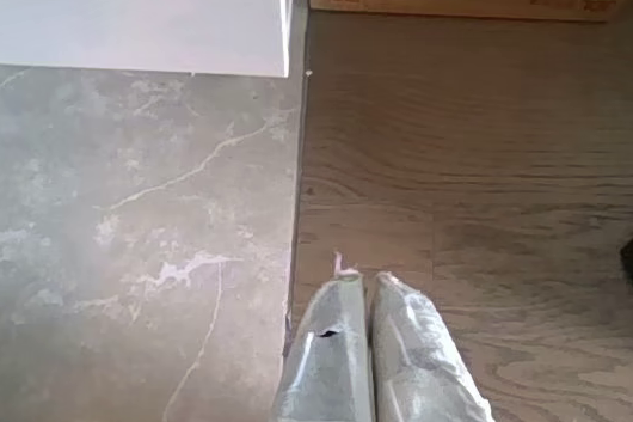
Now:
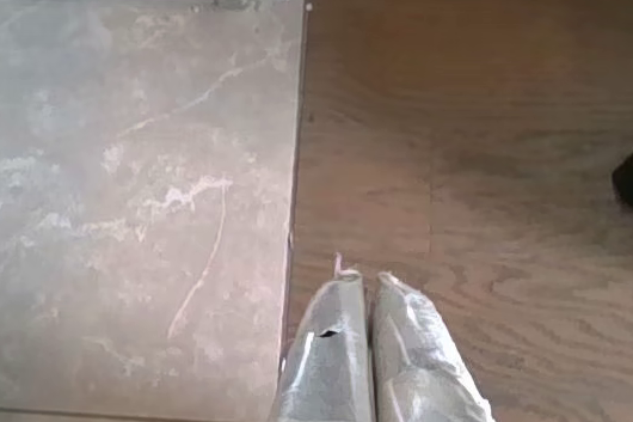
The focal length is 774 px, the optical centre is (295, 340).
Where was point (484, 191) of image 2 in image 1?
[488, 269]
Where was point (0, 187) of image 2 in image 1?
out of view
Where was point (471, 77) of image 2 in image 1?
[475, 147]
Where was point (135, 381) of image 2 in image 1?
out of view
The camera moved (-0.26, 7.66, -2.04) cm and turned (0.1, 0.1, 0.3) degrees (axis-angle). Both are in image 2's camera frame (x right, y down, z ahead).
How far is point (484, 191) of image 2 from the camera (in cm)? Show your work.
Same point in image 1: (488, 269)
Lens distortion: small
Corrected for the turn = (488, 269) rotated by (-0.1, -0.1, -0.3) degrees = (486, 269)
Parallax in y = 269 − 191 = 78 px
Pixels from centre = 269 − 340 = -71 px
Depth = (focal length × move down − pixels from centre × move ahead) / parallax = (774 × 7.66 − (-71) × (-2.04)) / 78 = (5928.84 − 144.84) / 78 = 5784 / 78 = 74.2 cm
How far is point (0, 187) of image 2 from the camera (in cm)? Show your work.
Same point in image 1: out of view, so can't triangulate
Depth by eye ≈ 74.2 cm
